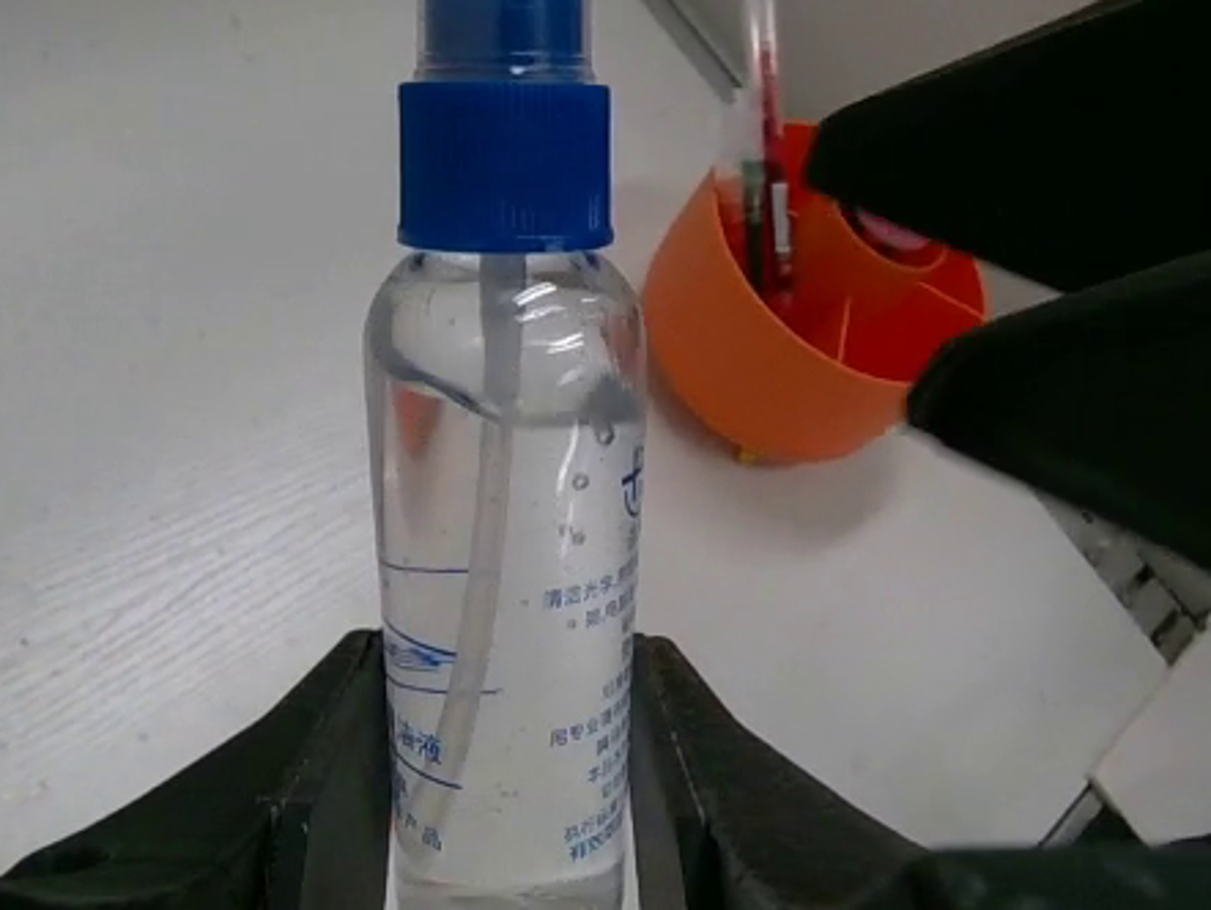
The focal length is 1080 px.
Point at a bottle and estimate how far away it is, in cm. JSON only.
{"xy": [505, 333], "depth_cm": 10.4}
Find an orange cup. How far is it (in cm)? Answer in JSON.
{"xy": [804, 387], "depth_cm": 45.6}
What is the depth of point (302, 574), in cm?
41.5
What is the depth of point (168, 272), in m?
0.447
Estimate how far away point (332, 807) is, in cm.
9.5
